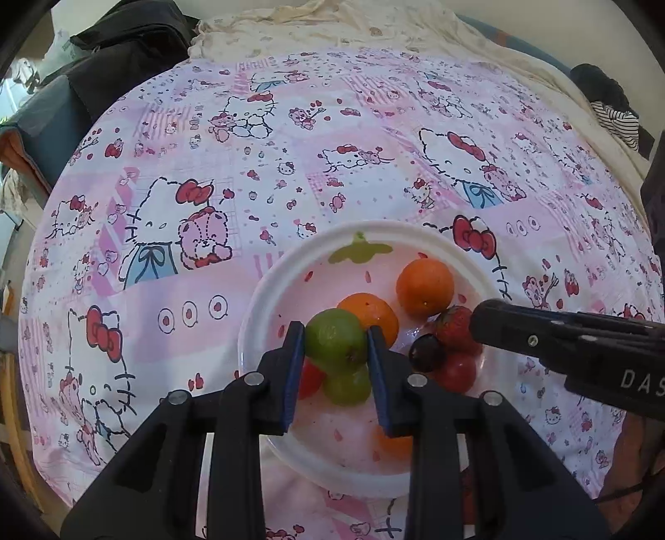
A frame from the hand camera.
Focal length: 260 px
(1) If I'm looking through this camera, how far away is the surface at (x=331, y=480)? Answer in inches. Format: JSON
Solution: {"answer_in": 4.4}
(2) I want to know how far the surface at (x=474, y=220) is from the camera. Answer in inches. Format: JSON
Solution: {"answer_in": 8.1}
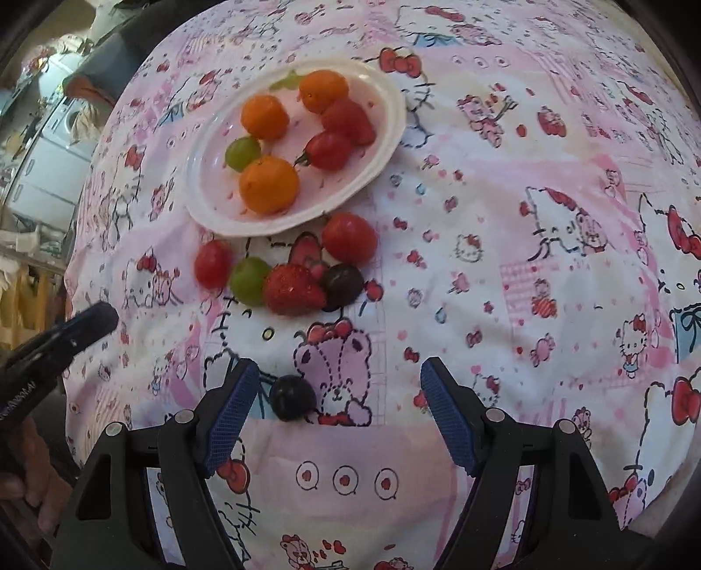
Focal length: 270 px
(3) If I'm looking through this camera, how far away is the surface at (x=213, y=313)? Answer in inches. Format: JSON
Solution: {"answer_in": 7.3}
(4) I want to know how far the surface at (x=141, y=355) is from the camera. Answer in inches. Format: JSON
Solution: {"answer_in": 7.6}
